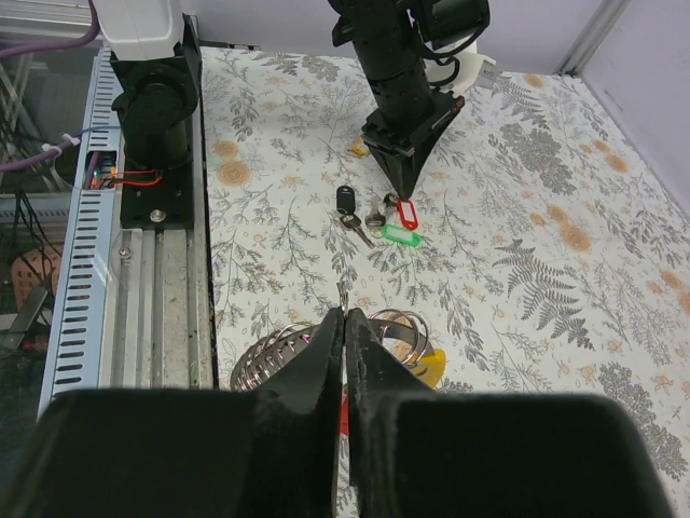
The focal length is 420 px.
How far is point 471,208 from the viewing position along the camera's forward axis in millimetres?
548

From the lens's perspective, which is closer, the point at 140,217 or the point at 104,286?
the point at 104,286

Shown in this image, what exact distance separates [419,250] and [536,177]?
25.2 cm

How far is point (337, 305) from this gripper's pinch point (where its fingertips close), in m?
0.275

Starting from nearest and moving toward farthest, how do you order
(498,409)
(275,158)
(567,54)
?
(498,409) < (275,158) < (567,54)

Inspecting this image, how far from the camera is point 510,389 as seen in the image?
1.385 ft

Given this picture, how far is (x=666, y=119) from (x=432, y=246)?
20.56 inches

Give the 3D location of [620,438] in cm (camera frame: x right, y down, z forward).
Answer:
(2.1, 1.3, 3.2)

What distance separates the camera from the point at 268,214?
1.550 feet

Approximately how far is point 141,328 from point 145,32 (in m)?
0.247

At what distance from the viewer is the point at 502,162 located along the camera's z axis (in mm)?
615

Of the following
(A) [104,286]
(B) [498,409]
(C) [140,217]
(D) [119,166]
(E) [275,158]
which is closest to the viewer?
(B) [498,409]

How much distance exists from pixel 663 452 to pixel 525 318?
0.182m

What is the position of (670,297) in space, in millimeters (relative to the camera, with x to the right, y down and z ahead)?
(418, 44, 543)

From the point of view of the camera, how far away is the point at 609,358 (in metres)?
0.468

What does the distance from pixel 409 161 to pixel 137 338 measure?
0.326 metres

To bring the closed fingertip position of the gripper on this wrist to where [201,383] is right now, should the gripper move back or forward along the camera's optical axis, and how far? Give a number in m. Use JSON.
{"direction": "forward", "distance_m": 0.211}

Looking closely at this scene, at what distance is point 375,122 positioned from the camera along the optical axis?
0.463 m

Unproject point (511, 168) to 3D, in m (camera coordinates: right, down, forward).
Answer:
(0.237, -0.138, 0.611)

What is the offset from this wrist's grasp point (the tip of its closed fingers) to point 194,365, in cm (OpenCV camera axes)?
(-13.4, 7.0, 21.9)

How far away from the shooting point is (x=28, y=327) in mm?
416

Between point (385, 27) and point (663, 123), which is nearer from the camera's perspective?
point (385, 27)

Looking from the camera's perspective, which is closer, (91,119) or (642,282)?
(91,119)

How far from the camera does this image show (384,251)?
1.574 feet

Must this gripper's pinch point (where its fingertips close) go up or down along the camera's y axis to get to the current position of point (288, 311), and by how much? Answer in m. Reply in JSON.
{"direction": "down", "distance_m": 0.028}

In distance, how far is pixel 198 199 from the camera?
1.520 ft

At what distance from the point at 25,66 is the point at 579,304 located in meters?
0.755
